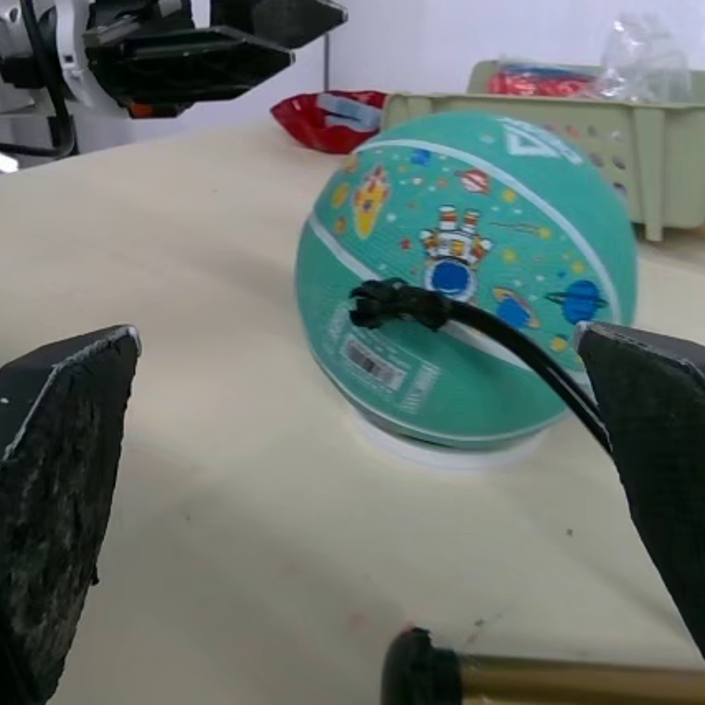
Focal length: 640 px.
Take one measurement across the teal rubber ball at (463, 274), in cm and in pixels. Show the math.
Real size ≈ 16.2 cm
Endpoints: (363, 411), (562, 141)
Apparent size = sqrt((562 - 363)^2 + (411 - 141)^2) = 335 px
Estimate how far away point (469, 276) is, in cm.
26.8
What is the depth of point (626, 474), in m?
0.089
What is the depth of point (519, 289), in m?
0.267
